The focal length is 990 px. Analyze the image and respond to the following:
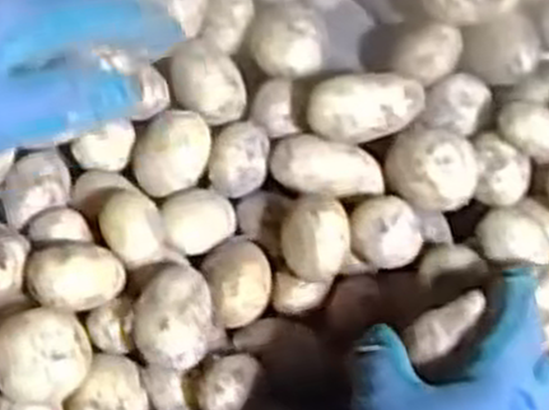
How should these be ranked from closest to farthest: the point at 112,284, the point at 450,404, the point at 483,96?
1. the point at 450,404
2. the point at 112,284
3. the point at 483,96

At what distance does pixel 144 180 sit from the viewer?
558 mm

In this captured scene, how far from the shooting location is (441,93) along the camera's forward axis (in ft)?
1.864

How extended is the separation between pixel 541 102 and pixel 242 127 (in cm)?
16.9

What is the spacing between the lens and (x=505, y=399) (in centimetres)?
40.4

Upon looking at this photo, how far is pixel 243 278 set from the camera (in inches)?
20.62

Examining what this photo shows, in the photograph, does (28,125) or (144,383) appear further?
(144,383)

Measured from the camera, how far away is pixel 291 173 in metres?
0.549

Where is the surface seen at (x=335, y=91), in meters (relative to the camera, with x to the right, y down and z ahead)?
(0.033, -0.061, 0.539)

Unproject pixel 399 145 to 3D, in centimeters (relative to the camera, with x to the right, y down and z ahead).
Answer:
(6.7, -3.2, 53.3)

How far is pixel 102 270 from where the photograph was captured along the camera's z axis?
0.504 meters

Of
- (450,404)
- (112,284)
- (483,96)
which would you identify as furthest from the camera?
(483,96)

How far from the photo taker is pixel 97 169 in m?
0.562

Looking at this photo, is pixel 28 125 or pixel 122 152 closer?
pixel 28 125

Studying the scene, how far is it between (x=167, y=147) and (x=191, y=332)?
0.118 meters

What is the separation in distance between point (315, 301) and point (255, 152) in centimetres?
9.1

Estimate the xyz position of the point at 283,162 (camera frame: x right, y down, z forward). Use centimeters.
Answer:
(0.5, -2.3, 55.1)

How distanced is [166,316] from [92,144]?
0.126m

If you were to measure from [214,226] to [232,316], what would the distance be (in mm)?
61

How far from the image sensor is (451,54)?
56.9 centimetres

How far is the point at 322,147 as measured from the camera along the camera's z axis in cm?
54.9

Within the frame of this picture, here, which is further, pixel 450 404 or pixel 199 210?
pixel 199 210

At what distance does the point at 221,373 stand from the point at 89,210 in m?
0.119
